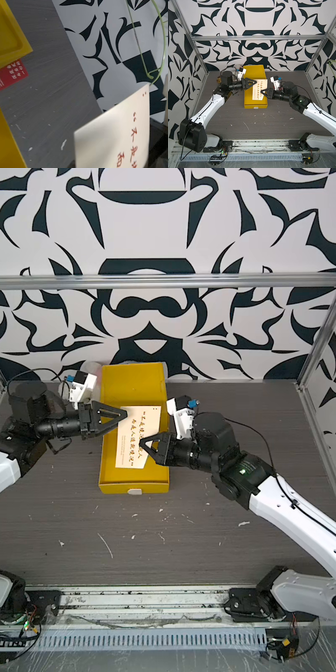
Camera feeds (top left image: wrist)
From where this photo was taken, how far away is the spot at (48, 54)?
61.2 cm.
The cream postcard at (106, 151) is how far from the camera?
9.3 cm.
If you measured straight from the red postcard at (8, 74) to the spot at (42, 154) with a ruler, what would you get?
20.6 cm.
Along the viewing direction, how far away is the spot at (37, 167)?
45.1 cm.
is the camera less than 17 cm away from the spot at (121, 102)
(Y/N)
Y.
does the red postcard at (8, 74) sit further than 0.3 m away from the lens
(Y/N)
Y.
